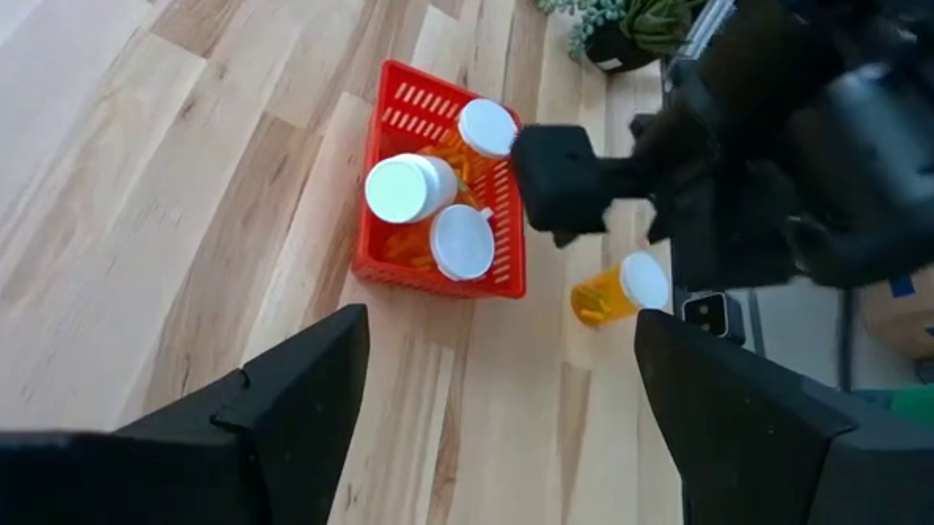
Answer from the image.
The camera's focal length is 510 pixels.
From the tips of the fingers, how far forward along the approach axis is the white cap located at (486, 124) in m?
approximately 0.264 metres

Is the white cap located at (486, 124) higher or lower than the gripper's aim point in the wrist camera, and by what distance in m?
0.014 metres up

